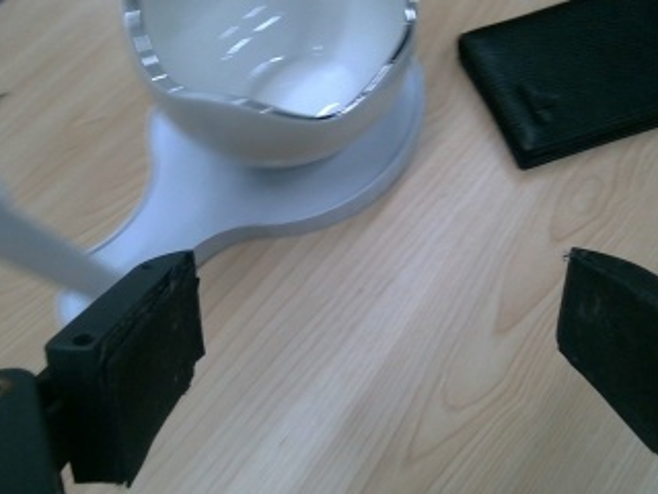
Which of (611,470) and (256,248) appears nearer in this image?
(611,470)

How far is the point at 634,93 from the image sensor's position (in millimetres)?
232

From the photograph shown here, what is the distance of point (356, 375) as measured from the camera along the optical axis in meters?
0.21

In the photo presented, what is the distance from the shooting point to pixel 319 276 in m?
0.23

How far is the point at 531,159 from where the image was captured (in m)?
0.23

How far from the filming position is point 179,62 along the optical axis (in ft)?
0.72

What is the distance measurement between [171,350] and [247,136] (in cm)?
12.5

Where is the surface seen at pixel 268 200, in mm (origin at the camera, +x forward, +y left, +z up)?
(242, 33, 25)

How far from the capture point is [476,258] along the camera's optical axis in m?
0.23

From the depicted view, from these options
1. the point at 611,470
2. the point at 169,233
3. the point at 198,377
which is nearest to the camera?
the point at 611,470

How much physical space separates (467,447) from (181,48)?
0.23 metres

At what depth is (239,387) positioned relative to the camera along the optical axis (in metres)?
0.22

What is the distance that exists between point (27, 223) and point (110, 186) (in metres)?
0.11

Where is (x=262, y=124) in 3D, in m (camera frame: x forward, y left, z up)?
(0.182, 0.027, 0.050)

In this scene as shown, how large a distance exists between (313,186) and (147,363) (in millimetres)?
175

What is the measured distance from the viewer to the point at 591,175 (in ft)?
0.76

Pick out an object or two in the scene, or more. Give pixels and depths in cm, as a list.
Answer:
- case [615, 71]: 23.8 cm
